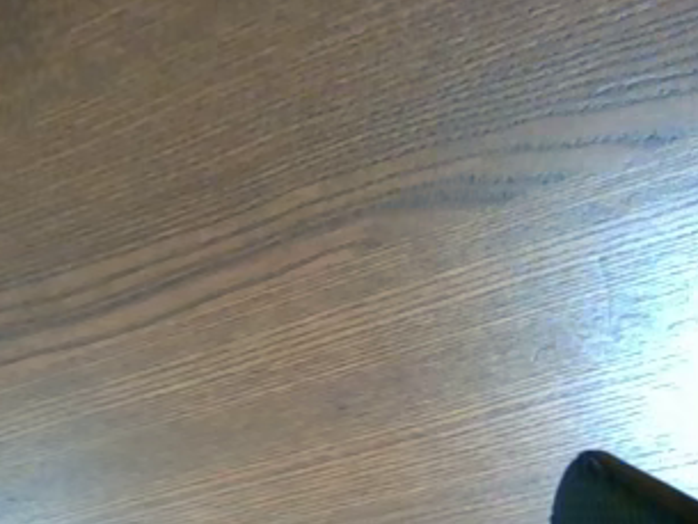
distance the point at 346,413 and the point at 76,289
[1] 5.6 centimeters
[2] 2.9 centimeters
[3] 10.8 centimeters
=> 3
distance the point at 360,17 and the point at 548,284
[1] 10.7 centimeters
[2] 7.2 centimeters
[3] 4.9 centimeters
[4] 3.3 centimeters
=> 1
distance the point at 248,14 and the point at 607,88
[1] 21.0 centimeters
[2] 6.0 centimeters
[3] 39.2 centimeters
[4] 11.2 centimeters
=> 4
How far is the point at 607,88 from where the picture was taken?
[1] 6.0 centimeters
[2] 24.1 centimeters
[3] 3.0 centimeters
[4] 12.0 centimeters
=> 2
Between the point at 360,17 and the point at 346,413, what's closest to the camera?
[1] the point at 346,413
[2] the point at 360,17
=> 2
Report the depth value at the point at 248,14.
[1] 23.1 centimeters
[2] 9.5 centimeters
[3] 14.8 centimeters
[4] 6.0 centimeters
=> 1
